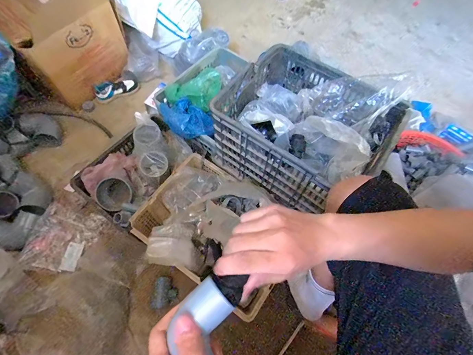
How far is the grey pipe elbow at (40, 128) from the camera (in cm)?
106.5
